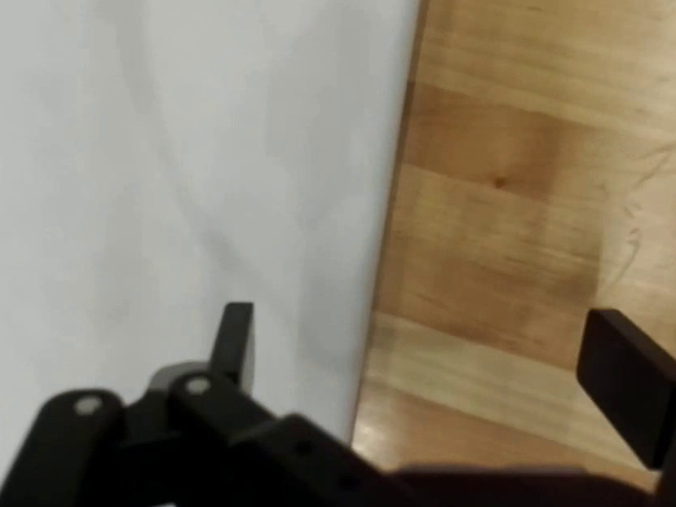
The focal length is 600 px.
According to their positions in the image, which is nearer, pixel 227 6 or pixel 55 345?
pixel 227 6

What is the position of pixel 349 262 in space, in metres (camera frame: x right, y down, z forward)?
(0.004, 0.003, 0.207)

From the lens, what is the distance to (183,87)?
0.204 metres

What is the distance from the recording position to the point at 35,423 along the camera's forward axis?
0.098 metres

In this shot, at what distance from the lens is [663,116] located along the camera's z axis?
0.590 ft

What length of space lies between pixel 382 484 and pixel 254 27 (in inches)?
6.27

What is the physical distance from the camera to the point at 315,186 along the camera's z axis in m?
0.203

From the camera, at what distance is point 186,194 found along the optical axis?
212 millimetres

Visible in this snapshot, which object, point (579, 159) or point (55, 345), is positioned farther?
point (55, 345)

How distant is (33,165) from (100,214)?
0.031 meters

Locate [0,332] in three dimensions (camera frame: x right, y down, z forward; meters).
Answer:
(-0.137, 0.032, 0.237)

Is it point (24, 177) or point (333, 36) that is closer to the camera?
point (333, 36)

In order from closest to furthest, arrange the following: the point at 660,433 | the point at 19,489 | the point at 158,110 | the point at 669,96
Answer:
the point at 19,489 < the point at 660,433 < the point at 669,96 < the point at 158,110

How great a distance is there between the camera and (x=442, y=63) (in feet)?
0.617

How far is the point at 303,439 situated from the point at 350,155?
0.125m

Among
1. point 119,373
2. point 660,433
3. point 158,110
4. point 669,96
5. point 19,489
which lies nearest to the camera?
point 19,489

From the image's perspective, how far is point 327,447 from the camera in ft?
0.293

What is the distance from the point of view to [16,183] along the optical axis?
0.222 metres

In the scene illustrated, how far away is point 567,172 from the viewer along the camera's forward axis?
188mm

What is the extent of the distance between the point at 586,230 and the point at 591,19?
0.203 ft

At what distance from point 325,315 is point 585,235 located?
3.49 inches

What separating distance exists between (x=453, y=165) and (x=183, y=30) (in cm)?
10.1

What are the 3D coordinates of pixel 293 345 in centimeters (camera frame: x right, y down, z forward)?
(-1.6, 3.3, 21.6)
